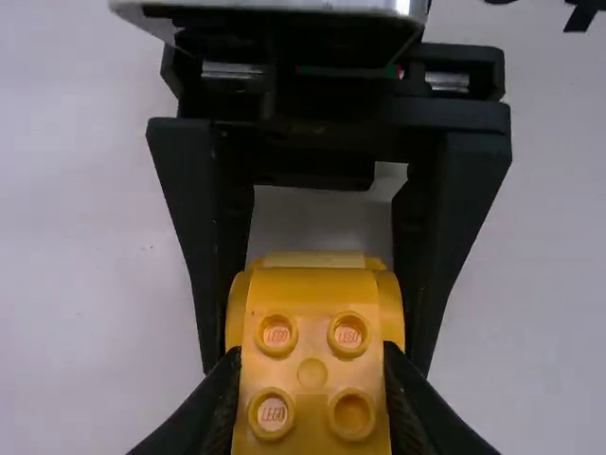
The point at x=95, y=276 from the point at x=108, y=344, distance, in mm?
31 millimeters
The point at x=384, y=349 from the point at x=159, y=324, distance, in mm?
95 millimeters
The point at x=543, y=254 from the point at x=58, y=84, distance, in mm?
272 millimeters
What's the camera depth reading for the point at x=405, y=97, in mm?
93 millimeters
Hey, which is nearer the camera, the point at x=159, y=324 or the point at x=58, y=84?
the point at x=159, y=324
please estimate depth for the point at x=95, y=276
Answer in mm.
155 millimeters
